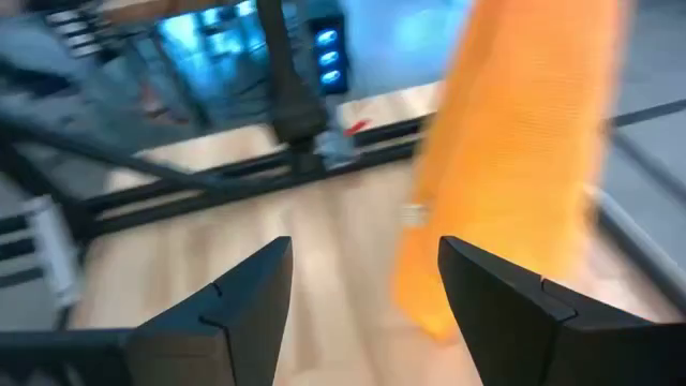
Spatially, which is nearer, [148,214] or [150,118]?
[148,214]

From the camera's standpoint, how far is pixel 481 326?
8.3cm

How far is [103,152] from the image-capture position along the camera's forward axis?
0.451 meters

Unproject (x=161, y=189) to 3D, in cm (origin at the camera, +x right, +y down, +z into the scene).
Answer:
(-30.2, -0.5, 58.0)

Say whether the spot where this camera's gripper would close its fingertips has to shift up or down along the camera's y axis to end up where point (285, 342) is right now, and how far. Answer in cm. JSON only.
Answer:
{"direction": "down", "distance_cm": 16.2}

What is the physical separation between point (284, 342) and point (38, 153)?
1.286 feet

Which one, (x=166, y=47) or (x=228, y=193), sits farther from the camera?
(x=166, y=47)

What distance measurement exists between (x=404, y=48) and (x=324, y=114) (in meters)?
2.240

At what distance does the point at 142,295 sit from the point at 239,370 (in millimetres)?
503

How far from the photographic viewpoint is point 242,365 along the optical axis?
0.208 feet

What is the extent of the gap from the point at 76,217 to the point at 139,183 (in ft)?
0.342

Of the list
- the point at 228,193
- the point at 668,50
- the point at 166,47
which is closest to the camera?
the point at 228,193

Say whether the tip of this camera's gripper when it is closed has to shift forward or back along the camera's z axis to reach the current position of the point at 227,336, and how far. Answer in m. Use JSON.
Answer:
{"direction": "back", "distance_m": 0.053}

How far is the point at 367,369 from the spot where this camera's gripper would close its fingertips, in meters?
0.335

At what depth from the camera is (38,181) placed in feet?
1.498

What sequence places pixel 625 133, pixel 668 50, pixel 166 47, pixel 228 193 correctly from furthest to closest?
pixel 668 50 → pixel 625 133 → pixel 166 47 → pixel 228 193

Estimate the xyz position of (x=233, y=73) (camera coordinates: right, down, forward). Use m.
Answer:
(-0.725, -0.791, 2.315)

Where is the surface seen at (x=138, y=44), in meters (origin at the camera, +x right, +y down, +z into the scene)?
(-0.841, -0.611, 1.431)

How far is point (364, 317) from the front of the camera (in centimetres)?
42.9

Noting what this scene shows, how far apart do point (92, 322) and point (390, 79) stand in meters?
2.091

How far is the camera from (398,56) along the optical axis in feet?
7.934

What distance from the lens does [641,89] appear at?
6.281 feet

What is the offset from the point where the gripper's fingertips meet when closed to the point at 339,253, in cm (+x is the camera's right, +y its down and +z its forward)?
(-1.5, 6.7, 38.3)

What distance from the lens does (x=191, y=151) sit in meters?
0.659

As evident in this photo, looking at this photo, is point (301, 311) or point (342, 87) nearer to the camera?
point (301, 311)

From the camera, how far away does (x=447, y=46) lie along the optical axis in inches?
96.48

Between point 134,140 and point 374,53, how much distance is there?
5.426 ft
